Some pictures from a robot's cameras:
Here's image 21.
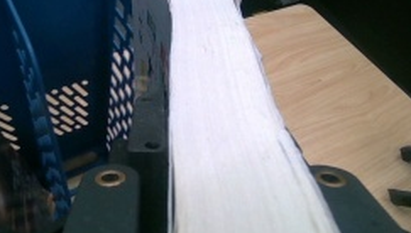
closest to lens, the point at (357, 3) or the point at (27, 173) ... The point at (27, 173)
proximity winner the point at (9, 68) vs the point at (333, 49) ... The point at (9, 68)
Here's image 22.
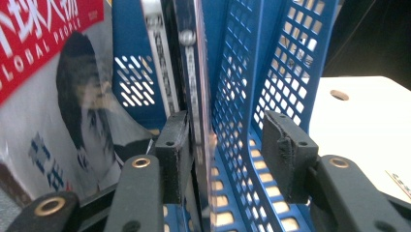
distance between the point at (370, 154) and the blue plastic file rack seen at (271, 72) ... 258 millimeters
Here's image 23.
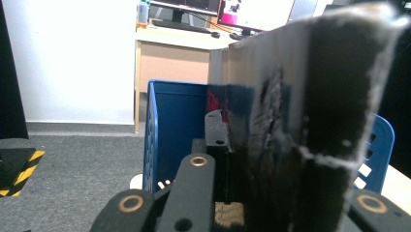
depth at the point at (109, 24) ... 1179 millimeters
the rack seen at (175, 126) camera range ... 233 millimeters
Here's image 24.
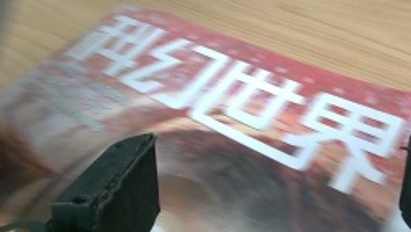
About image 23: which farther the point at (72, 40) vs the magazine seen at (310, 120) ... The point at (72, 40)
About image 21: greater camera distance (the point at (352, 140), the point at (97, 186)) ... The point at (352, 140)
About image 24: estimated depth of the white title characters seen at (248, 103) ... 154 millimeters
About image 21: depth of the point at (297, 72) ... 666 millimeters
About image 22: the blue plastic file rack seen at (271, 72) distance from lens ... 329 millimeters
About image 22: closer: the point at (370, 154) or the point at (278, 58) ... The point at (278, 58)
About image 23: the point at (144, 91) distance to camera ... 1461 millimeters
